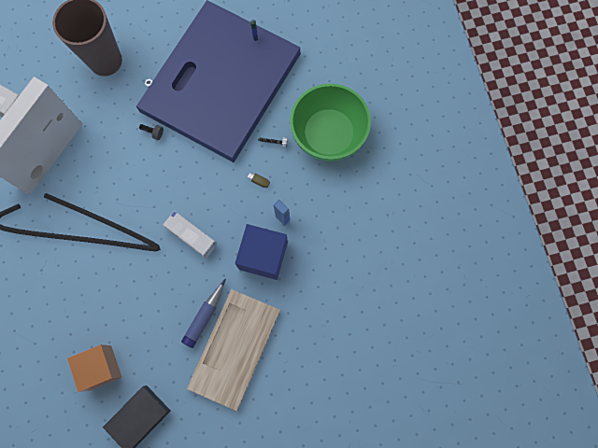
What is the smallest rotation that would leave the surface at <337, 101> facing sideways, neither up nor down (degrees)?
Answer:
30 deg
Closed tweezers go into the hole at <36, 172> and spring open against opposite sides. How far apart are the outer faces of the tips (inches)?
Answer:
0.8 in
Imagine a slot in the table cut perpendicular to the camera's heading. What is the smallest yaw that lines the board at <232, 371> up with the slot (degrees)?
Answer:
67 deg
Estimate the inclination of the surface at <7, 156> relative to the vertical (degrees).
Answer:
0 deg
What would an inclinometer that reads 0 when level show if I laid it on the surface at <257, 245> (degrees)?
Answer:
0 deg
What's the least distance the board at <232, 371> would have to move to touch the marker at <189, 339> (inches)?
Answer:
0.3 in
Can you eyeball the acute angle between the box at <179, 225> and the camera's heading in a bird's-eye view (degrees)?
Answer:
51 deg
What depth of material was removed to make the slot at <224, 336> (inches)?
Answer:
0.3 in
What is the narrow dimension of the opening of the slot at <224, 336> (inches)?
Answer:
0.9 in
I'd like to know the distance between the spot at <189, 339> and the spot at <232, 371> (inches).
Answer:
2.6 in
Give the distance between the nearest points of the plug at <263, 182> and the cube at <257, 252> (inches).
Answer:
2.5 in
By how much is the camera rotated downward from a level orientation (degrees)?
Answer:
77 deg
